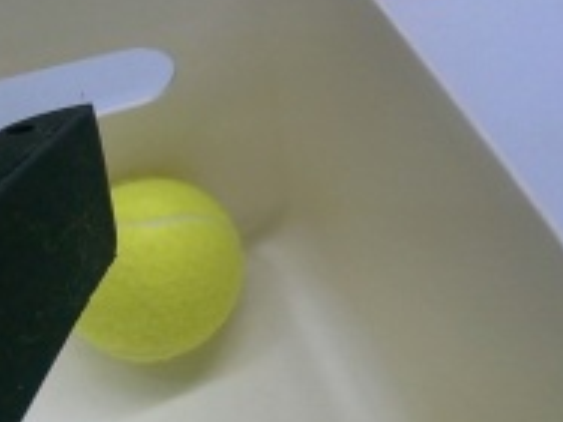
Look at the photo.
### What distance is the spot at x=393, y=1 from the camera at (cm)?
38.3 cm.

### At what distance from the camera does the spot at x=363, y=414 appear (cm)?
25.3 cm.

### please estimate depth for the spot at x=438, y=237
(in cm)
18.2 cm.

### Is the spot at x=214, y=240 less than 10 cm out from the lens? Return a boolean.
False

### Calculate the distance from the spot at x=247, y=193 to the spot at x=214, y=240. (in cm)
4.1 cm.

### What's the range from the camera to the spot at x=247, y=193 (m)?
0.273 m.

